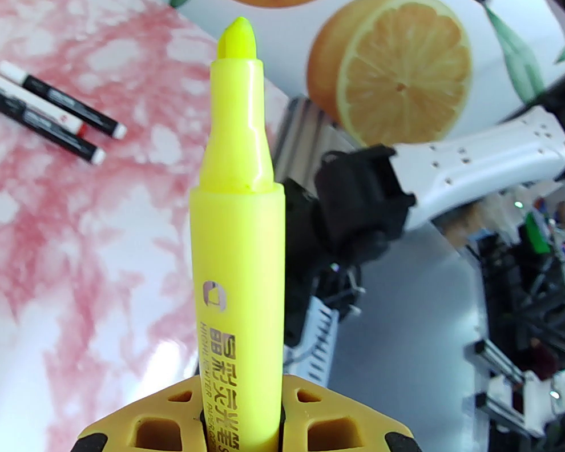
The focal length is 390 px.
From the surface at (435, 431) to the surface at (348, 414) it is 50 centimeters.
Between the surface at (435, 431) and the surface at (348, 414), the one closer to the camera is the surface at (348, 414).
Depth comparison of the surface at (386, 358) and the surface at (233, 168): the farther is the surface at (386, 358).
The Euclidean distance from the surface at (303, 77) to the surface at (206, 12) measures 19 centimeters.
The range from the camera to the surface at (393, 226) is 30 centimeters.
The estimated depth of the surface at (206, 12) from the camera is 53 centimeters.
